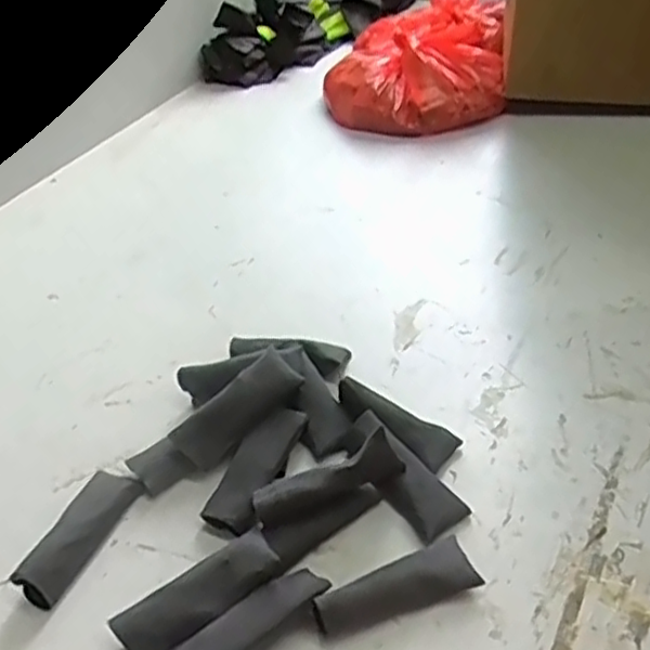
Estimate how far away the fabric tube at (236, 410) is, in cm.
56.1
